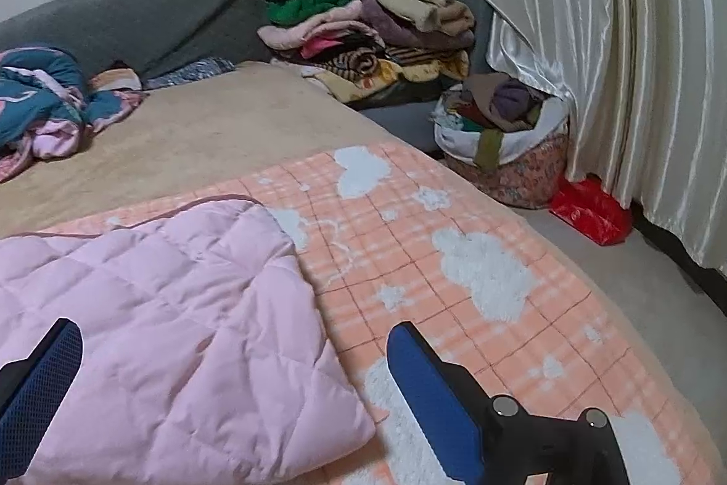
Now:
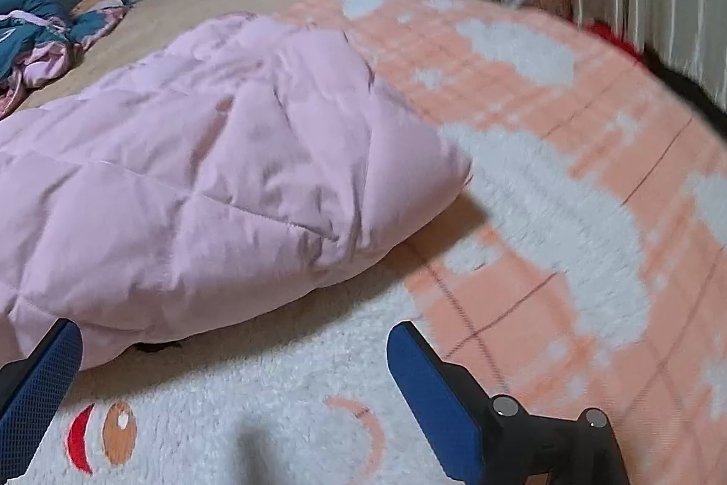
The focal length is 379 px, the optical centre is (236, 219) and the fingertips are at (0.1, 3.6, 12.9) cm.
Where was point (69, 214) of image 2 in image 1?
[74, 409]
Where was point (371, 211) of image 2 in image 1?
[290, 456]
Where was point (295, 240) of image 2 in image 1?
[232, 467]
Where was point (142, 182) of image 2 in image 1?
[132, 402]
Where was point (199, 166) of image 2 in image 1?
[174, 397]
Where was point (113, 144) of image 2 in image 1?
[111, 360]
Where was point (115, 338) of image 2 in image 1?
out of view
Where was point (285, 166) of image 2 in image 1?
[237, 414]
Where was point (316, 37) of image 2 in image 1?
[289, 288]
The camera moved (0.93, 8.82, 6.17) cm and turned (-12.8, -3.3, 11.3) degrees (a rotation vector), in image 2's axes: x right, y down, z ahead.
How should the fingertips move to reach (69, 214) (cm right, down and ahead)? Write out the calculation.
Same point in image 1: (74, 409)
Lens distortion: too large to triangulate
Depth ≈ 16.2 cm
Right of the camera ≈ -7.6 cm
Down from the camera ≈ -0.2 cm
Offset = (right, down, depth) − fingertips = (-7.6, -0.2, 16.2) − (0.1, 3.6, 12.9) = (-7.7, -3.8, 3.3) cm
Between the fingers? no
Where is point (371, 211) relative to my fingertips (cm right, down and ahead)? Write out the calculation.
Same point in image 1: (290, 456)
Lens distortion: too large to triangulate
Depth ≈ 15.1 cm
Right of the camera ≈ 5.6 cm
Down from the camera ≈ -0.3 cm
Offset = (right, down, depth) − fingertips = (5.6, -0.3, 15.1) − (0.1, 3.6, 12.9) = (5.5, -3.9, 2.2) cm
Between the fingers? no
